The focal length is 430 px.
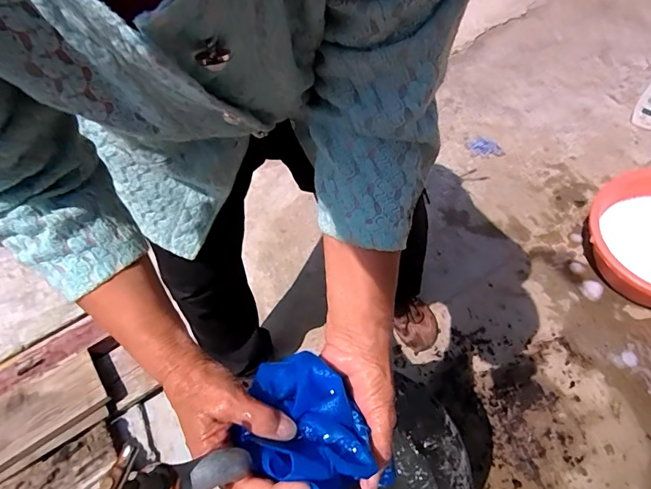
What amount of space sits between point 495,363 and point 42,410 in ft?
3.095

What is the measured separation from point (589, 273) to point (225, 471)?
102.9 centimetres

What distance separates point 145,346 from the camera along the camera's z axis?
0.346m

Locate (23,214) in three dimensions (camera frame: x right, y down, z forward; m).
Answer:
(-0.214, -0.020, 0.337)

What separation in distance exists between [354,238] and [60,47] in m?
0.208

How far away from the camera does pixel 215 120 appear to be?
324 millimetres

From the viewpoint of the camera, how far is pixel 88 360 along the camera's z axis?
37.84 inches

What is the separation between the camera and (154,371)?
0.350 metres

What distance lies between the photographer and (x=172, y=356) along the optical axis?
0.345 metres

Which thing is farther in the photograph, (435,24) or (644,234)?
(644,234)

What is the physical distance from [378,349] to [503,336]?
71.5cm

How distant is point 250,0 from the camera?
0.714 feet

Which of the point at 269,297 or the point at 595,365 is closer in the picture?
the point at 595,365

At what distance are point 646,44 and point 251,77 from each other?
171.1 cm

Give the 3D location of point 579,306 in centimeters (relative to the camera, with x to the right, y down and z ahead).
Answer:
(60.2, 14.8, 96.4)

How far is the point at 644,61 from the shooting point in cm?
138.0

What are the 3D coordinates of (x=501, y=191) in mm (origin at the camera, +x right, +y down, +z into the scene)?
(497, -148, 1187)

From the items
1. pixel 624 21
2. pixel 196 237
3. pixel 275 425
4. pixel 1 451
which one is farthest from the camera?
pixel 624 21

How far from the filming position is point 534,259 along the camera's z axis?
105.9 centimetres

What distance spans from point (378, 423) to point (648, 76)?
5.183 ft

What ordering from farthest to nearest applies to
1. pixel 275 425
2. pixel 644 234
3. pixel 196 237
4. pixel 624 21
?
pixel 624 21 > pixel 644 234 > pixel 196 237 > pixel 275 425

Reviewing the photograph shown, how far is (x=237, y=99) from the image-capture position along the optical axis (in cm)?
28.7

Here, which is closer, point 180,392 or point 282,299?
point 180,392
